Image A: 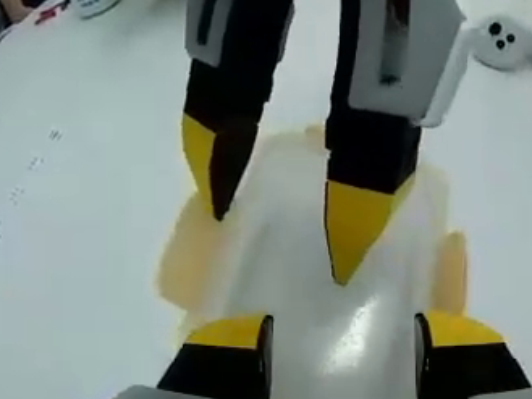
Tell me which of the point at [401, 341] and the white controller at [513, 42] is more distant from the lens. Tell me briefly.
It would be the white controller at [513, 42].
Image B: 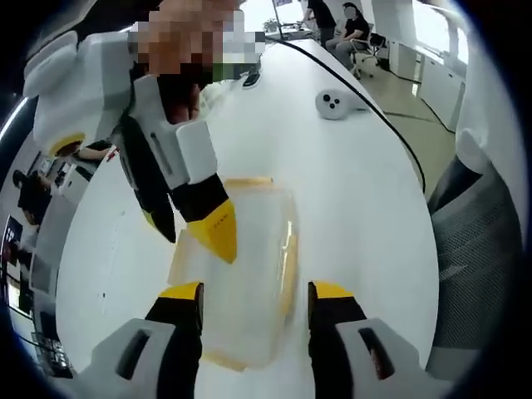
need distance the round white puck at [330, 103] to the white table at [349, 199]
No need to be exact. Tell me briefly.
~21 centimetres
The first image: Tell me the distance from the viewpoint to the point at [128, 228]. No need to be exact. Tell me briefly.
Roughly 27 centimetres.
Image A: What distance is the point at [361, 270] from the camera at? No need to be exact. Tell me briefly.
Its depth is about 22 centimetres.
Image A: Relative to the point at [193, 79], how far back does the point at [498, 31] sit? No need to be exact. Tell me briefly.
The point at [498, 31] is 16 centimetres farther back.
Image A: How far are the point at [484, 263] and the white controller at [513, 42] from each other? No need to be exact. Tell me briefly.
Around 26 centimetres, point to point.
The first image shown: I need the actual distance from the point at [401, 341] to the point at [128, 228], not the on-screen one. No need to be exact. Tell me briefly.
Around 22 centimetres, point to point.
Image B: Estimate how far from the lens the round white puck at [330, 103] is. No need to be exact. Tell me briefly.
Somewhere near 29 centimetres.
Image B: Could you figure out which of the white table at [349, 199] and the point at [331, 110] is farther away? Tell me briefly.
The point at [331, 110], it's more distant.
